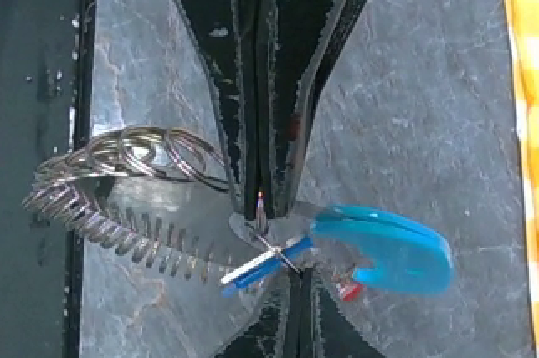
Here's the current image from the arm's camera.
pointing line of jaws within 2 cm of the curved bright blue tag @ (410, 260)
True or false? False
